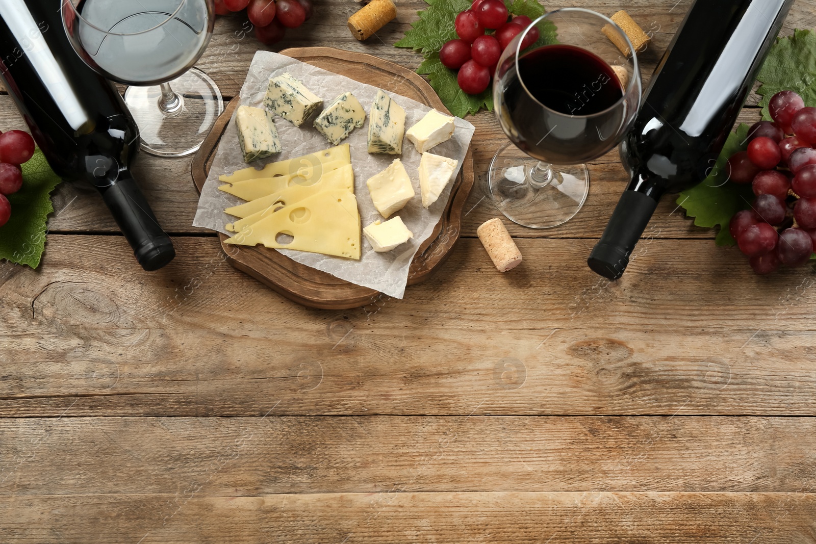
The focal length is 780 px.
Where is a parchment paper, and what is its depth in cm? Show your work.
Location: (361, 164)
Edges: (241, 103), (430, 232)
Span in the image = √((430 - 241)² + (232 - 103)²) = 229 px
Real span ≈ 18.7 cm
Distance from the camera = focal length × real span / span in the image = 780 × 18.7 / 229 = 63.7 cm
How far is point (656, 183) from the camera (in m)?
0.574
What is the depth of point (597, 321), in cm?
62.9
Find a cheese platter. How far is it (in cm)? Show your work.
Location: (334, 177)
Edges: (219, 236), (468, 123)
Span in the image = √((468 - 219)² + (236 - 123)²) = 273 px
Real span ≈ 21.9 cm
Distance from the camera = focal length × real span / span in the image = 780 × 21.9 / 273 = 62.6 cm
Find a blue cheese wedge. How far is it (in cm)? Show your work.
Location: (386, 126)
Edges: (381, 89), (386, 152)
Span in the image = √((386 - 381)² + (152 - 89)²) = 63 px
Real span ≈ 5.1 cm
Distance from the camera = focal length × real span / span in the image = 780 × 5.1 / 63 = 63.1 cm
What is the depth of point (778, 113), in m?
0.622
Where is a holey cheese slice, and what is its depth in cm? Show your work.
Location: (310, 227)
Edges: (227, 240), (359, 222)
Span in the image = √((359 - 227)² + (240 - 222)²) = 133 px
Real span ≈ 10.5 cm
Distance from the camera = focal length × real span / span in the image = 780 × 10.5 / 133 = 61.6 cm
